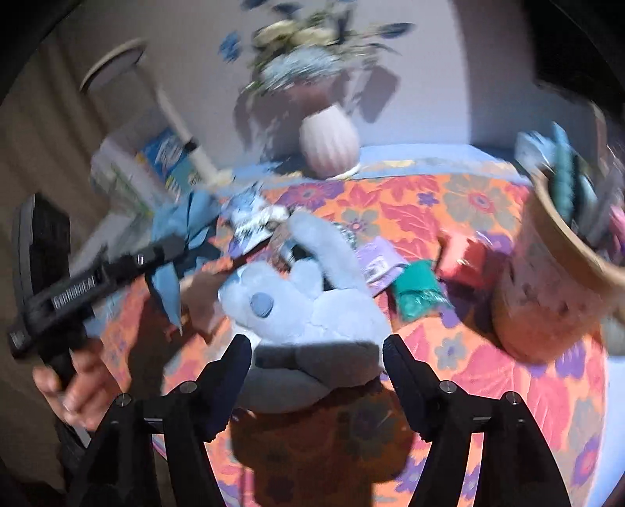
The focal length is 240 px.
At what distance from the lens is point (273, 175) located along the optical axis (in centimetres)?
46.1

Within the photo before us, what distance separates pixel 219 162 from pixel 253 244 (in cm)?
44.1

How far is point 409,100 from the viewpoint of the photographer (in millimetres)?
317

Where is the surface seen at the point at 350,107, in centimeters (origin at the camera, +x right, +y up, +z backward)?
(6.7, 32.0, -37.1)

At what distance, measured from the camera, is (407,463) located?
0.12 m

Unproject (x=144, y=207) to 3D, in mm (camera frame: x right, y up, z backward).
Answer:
(-443, 181, -492)

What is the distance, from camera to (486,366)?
0.14 m

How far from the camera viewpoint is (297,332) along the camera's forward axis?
0.507 feet

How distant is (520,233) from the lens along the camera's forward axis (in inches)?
4.31

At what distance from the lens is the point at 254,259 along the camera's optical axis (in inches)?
12.13

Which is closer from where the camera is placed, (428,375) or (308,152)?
(428,375)

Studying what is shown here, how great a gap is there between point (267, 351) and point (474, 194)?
0.976 ft

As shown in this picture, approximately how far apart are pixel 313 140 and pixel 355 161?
0.08 metres

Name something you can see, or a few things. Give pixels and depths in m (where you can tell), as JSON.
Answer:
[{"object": "purple packet", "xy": [377, 257], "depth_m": 0.195}, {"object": "pen cup", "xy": [547, 281]}, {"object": "grey-blue plush toy", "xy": [309, 300], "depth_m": 0.164}, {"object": "green pouch", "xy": [416, 293], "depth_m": 0.178}, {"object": "red pouch", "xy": [465, 257], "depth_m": 0.178}]

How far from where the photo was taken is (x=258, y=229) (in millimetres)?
296

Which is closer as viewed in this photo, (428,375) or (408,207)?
(428,375)

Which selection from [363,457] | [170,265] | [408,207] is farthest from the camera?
[408,207]

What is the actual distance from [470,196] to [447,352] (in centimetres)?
20.4
